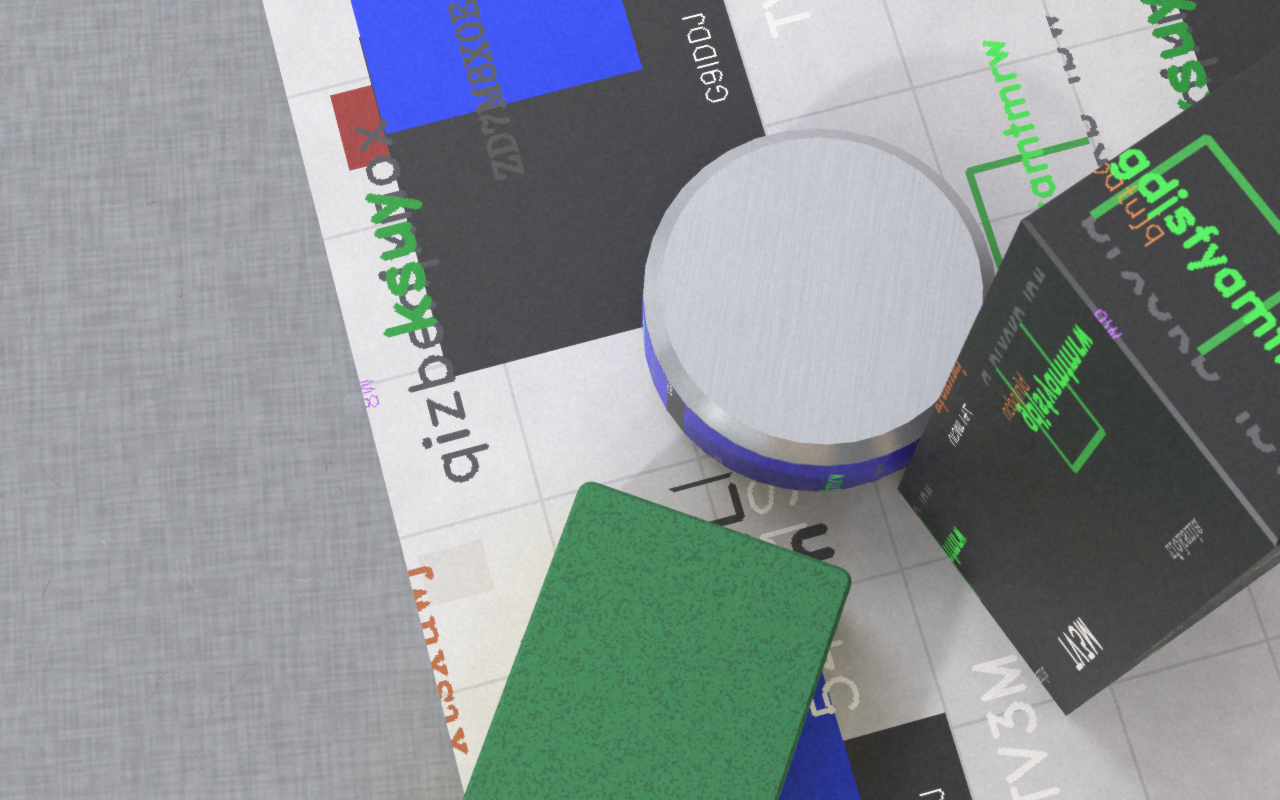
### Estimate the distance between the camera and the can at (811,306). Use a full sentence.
Looking through the camera, the can at (811,306) is about 567 mm away.

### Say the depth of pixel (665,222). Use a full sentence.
The distance from the camera to pixel (665,222) comes out to 576 mm.

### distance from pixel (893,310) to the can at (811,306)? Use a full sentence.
The 3D distance between pixel (893,310) and the can at (811,306) comes to 20 mm.

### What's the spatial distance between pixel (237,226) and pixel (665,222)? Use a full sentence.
The distance of pixel (237,226) from pixel (665,222) is about 115 mm.

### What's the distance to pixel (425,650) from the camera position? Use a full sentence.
The camera sees pixel (425,650) at a depth of 581 mm.

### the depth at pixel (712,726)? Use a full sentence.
Pixel (712,726) has a depth from the camera of 538 mm.

